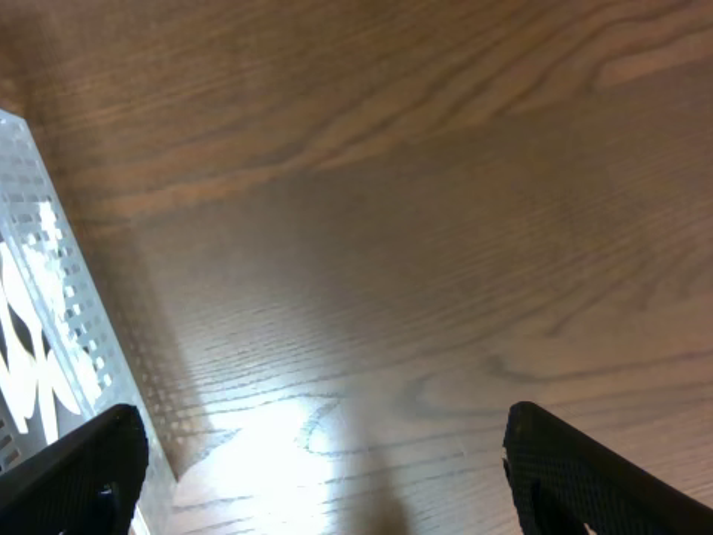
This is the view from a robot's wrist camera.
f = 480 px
How much distance separates the camera from the point at column 676, row 390 (metres)? 0.421 meters
Can you tell how far the point at column 337, row 488 is from the camera (metres)? 0.405 meters
Where along the depth axis is the point at column 232, row 80, counting from the camera (metres)? 0.348 meters
Which sits further from the lens, the point at column 57, row 500 or the point at column 294, row 133? the point at column 294, row 133
Say the depth of the point at column 425, row 427. Measure in metres. 0.405 meters
